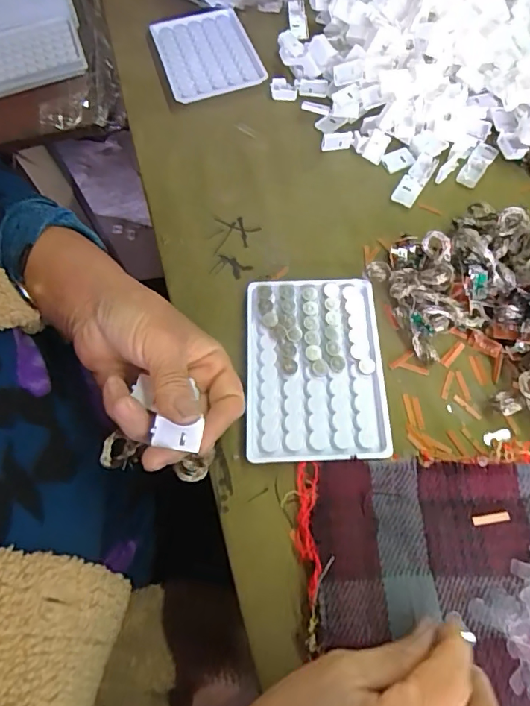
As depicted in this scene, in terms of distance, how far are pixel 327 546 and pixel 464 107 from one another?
37.2 centimetres

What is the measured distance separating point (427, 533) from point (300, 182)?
0.290m

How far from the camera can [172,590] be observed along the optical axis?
457mm

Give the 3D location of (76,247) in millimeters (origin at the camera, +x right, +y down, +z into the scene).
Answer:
(-131, -76, 342)

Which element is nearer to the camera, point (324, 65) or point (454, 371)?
point (454, 371)

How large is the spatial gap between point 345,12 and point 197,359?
35.8 centimetres

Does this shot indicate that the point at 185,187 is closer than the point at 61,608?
No

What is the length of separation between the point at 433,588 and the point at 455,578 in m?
0.014

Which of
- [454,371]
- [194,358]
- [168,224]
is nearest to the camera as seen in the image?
[194,358]

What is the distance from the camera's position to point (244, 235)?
0.401m

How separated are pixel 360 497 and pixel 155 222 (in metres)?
0.266

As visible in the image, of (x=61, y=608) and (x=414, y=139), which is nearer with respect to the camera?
(x=61, y=608)

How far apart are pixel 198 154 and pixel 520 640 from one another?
1.367 feet

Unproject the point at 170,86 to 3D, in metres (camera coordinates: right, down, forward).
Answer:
(-0.093, -0.262, 0.448)

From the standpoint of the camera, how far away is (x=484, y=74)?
39.9 cm

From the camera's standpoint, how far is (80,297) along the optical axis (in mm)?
317

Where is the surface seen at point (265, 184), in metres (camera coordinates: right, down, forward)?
(0.000, -0.153, 0.424)

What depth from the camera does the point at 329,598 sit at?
302 mm

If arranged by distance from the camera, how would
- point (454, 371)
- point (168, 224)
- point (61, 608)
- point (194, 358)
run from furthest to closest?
point (168, 224) → point (454, 371) → point (194, 358) → point (61, 608)

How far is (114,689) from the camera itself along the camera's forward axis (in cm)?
39.4

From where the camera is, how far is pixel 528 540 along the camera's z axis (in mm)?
299

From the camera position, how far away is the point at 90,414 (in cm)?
38.3

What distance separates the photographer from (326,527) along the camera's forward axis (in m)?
0.315
